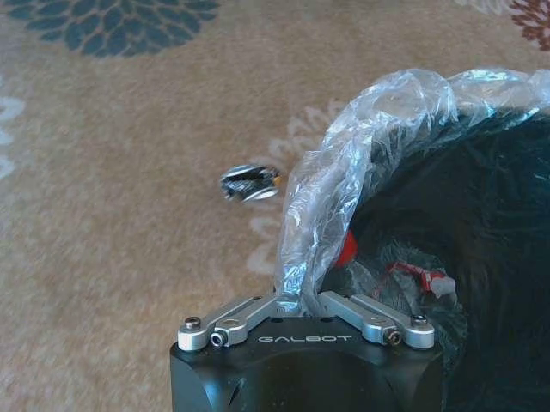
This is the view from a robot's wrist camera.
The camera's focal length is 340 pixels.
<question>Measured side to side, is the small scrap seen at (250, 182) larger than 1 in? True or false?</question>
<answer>true</answer>
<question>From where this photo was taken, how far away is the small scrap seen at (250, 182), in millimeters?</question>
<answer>I'd say 435 mm.</answer>
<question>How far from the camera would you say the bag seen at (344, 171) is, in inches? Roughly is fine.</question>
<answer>Somewhere near 7 in.</answer>
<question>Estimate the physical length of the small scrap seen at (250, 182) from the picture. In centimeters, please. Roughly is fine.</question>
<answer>8 cm end to end.</answer>
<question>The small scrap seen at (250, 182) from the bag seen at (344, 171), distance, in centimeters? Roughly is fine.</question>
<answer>The distance is about 28 cm.</answer>
